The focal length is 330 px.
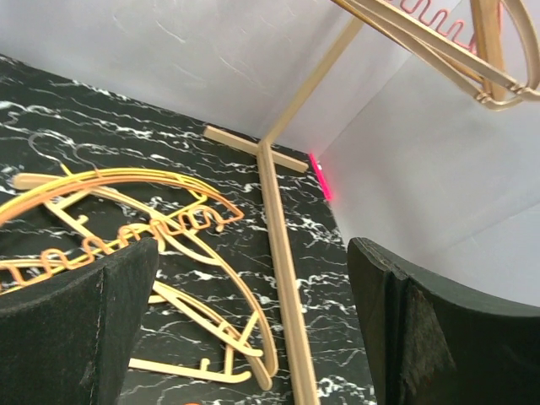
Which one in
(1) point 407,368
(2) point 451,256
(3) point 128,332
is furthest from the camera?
(2) point 451,256

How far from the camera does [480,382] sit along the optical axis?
0.212 feet

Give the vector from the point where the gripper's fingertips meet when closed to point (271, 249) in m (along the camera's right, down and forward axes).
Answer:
(0.009, 0.064, 0.469)

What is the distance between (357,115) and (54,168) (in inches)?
26.57

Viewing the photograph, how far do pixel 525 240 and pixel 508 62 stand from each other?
31.0cm

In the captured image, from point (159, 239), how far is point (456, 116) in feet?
1.924

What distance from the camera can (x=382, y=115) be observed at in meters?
0.780

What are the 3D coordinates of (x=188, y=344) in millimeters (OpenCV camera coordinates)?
(-108, 182, 433)

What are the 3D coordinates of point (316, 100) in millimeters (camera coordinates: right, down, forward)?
(110, -251, 793)

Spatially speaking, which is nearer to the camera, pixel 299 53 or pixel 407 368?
pixel 407 368

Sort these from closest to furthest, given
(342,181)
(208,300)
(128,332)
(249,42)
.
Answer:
1. (128,332)
2. (208,300)
3. (249,42)
4. (342,181)

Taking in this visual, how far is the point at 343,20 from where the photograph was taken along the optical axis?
648 millimetres

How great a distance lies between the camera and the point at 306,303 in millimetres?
588

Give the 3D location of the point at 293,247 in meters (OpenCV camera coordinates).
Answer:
(0.044, 0.083, 0.658)

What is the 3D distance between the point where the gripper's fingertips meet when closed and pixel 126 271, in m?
0.055

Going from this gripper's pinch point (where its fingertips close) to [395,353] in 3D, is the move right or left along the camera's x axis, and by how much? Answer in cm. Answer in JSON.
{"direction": "right", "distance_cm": 4.5}

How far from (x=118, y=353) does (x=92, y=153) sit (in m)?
0.506

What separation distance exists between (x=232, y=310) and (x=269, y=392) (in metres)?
0.123

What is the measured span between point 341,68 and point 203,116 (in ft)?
1.071

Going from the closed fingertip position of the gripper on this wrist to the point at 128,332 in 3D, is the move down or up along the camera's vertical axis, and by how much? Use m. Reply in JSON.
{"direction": "down", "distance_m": 0.028}

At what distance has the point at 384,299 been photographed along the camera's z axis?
4.19 inches

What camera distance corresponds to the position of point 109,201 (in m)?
0.496

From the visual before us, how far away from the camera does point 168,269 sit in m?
0.482

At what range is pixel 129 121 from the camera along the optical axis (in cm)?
62.0

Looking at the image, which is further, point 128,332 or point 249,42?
point 249,42

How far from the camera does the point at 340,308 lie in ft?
2.058
